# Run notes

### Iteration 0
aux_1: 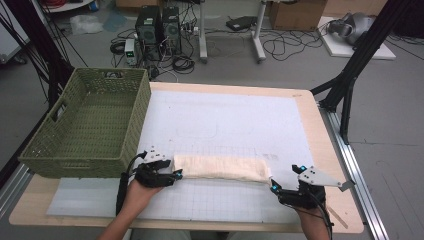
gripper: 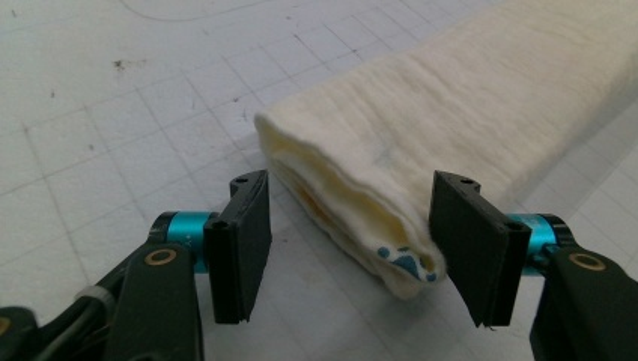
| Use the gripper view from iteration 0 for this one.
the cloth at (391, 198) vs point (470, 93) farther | Point (470, 93). |

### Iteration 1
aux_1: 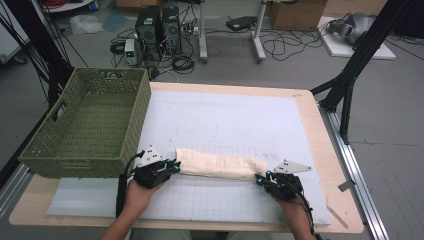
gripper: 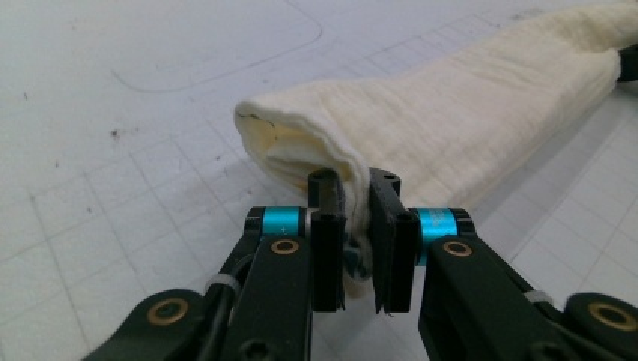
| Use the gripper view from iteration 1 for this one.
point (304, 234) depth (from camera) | 8.3 cm. |
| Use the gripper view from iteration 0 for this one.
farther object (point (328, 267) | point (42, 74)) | Point (42, 74). |
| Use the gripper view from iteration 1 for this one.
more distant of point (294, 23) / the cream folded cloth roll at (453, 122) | Point (294, 23). |
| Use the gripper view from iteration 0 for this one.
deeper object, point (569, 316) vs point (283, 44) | Point (283, 44). |
